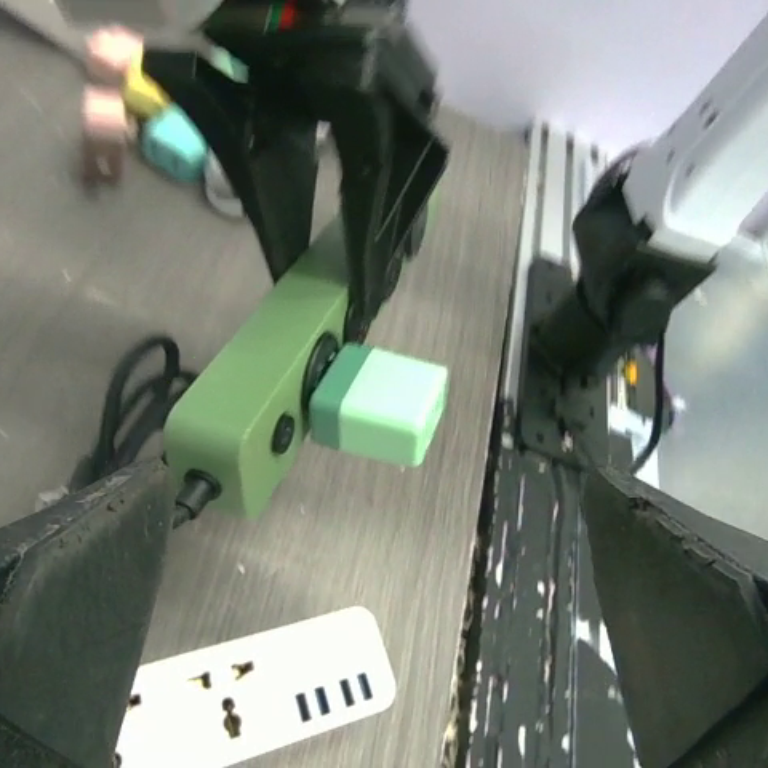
Question: Working leftmost-first in the camera view, which should be grasped before the other, the plug or the white power strip?
Answer: the white power strip

Question: If I nudge the plug closer to the white power strip, which way does it travel in the photo, left or right?
Answer: left

Question: Trimming the picture strip by strip from its bottom, does the plug survive longer than the white power strip?
Answer: yes

Question: Which has less clearance from the photo's bottom edge, the white power strip or the plug?
Answer: the white power strip

